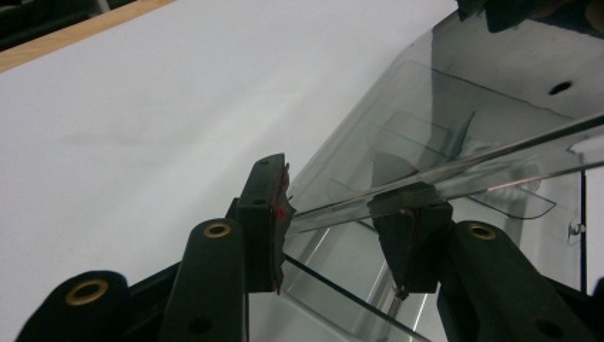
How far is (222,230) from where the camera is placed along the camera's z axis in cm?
7.4

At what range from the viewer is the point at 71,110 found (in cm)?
24.4

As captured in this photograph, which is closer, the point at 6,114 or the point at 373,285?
the point at 373,285

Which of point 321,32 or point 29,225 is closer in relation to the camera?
point 29,225

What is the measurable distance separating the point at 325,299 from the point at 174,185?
12.0 cm

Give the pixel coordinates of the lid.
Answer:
[463, 107]

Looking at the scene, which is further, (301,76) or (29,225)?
(301,76)

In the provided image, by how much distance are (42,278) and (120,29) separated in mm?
275

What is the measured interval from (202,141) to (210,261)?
0.180 metres

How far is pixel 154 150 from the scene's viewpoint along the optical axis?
0.727 feet

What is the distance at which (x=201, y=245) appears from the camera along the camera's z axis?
6.8 centimetres

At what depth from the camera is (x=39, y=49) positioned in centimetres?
33.2

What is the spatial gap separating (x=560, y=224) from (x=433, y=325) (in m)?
0.117

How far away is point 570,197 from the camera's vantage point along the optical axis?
210mm

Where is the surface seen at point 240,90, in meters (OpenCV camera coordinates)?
(-0.054, -0.071, 0.271)

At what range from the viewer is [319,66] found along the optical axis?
0.303 meters

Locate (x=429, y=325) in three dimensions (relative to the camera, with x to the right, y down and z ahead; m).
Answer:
(0.064, 0.077, 0.154)

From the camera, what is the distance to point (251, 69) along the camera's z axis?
29.3cm
